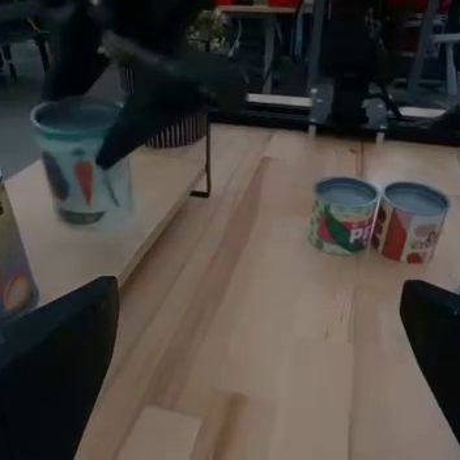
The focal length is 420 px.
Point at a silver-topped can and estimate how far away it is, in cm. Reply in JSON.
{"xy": [346, 194], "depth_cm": 42.7}
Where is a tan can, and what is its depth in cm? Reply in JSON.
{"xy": [413, 211], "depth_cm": 38.7}
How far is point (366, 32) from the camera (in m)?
0.58
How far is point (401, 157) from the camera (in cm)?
63.1
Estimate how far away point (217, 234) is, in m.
0.46
